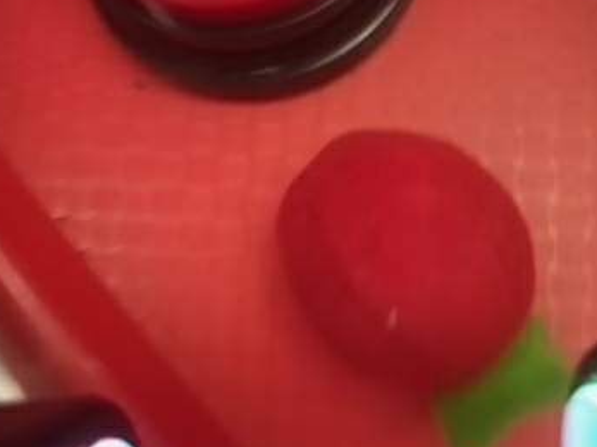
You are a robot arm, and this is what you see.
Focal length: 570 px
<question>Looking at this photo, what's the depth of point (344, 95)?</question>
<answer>Close to 140 millimetres.</answer>
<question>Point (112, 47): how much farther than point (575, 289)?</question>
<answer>24 millimetres, approximately.</answer>
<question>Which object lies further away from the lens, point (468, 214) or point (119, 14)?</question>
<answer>Probably point (119, 14).</answer>
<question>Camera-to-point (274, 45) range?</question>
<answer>Depth: 124 millimetres.</answer>
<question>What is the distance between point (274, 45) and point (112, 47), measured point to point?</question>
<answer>Roughly 50 millimetres.</answer>
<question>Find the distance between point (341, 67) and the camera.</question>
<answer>Estimated at 135 millimetres.</answer>
